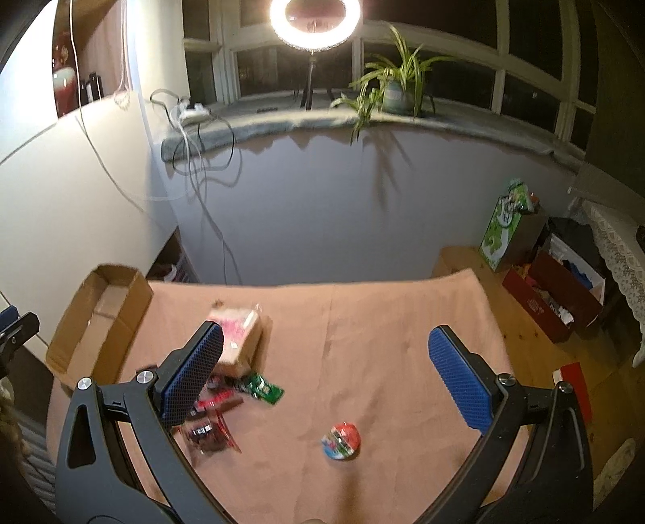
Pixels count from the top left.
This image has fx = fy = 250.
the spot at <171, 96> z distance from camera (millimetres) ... 604
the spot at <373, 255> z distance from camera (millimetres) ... 856
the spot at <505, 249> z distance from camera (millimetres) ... 652
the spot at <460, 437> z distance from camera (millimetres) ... 210
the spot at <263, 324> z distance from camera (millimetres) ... 351
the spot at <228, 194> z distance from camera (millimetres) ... 712
